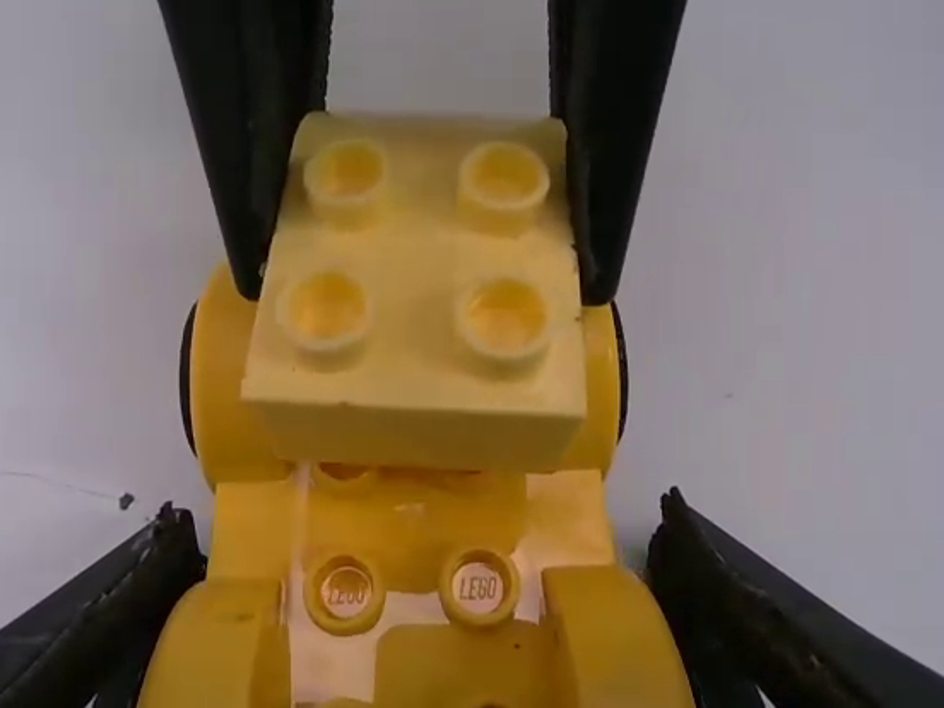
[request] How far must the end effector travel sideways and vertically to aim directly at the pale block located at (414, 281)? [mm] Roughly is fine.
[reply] Correction is 1 mm to the left and 43 mm up.
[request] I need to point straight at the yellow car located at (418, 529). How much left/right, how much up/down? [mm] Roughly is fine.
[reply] 0 mm to the left and 9 mm up to line up with the yellow car located at (418, 529).
